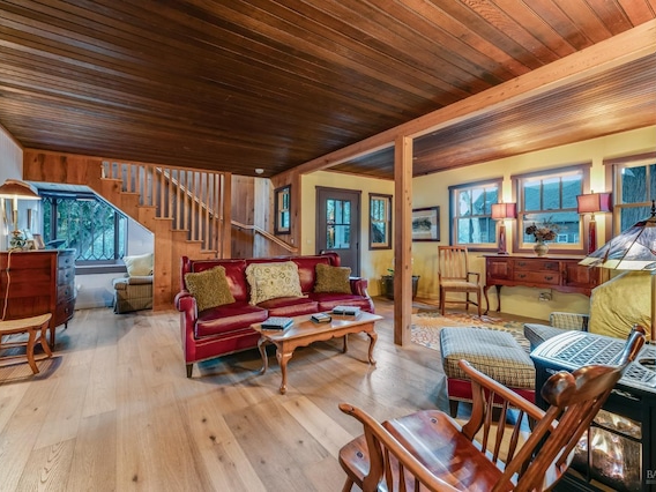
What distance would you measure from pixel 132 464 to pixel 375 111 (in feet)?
11.3

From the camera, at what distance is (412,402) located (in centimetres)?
220

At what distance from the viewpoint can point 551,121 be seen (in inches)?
138

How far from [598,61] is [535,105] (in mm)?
996

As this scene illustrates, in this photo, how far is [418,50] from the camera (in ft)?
7.03

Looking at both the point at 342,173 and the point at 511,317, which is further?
the point at 342,173

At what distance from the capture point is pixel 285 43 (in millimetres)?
2037

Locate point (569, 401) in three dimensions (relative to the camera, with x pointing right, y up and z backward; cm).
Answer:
(53, -34, -67)

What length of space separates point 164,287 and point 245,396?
347 centimetres

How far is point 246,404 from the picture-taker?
84.0 inches

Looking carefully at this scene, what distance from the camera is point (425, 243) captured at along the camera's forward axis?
6.11 meters

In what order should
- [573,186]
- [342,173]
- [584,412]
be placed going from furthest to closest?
[342,173]
[573,186]
[584,412]

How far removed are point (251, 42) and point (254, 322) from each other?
236cm

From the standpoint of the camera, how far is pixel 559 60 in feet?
7.56

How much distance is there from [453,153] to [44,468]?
541 centimetres

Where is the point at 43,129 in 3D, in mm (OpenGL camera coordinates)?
(-3488, 1419, -3453)

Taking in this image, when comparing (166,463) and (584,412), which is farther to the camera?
(166,463)

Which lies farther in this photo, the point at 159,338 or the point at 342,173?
the point at 342,173

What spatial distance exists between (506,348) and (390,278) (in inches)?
147

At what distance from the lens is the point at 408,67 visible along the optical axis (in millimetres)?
2362

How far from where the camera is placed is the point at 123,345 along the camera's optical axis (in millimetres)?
3236

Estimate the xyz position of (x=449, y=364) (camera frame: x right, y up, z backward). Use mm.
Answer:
(837, -819, -2061)

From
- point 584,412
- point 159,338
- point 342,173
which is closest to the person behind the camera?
point 584,412
